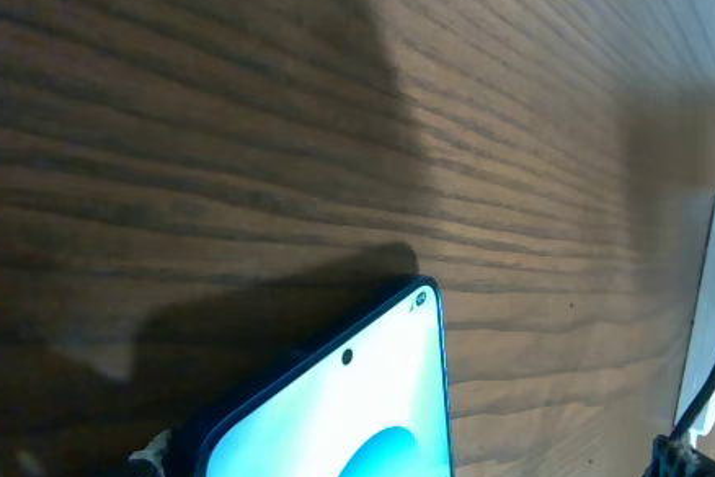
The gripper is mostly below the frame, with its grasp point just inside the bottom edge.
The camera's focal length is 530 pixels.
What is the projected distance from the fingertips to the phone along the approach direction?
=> 0.3 inches more.
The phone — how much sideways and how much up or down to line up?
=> It needs 0.8 inches to the left and 0.4 inches down.
